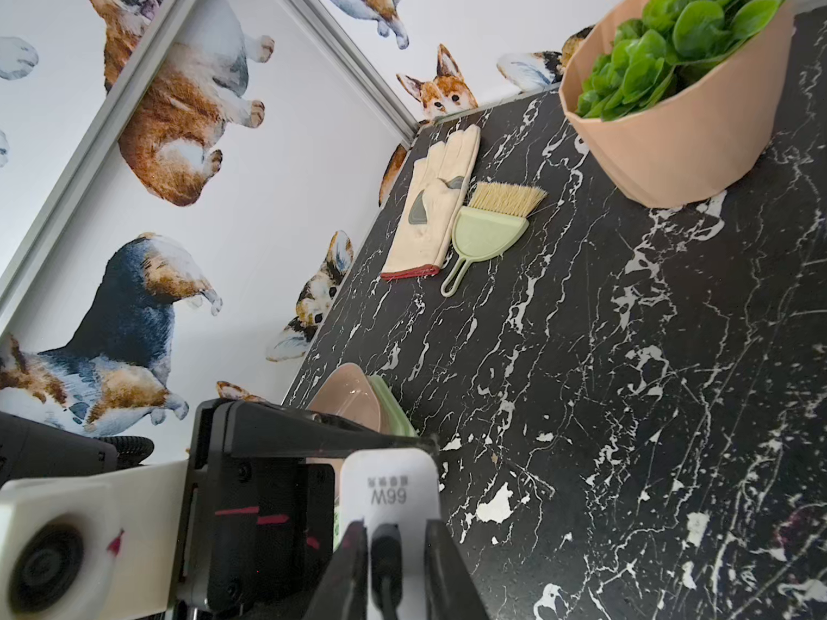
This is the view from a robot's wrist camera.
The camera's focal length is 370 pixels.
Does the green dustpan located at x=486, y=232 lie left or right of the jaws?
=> right
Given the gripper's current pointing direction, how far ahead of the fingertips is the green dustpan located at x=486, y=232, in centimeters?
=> 41.7 cm
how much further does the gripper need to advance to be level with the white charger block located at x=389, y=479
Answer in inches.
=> 0.3 in
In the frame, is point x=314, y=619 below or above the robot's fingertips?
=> below
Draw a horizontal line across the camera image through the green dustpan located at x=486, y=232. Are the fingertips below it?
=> yes
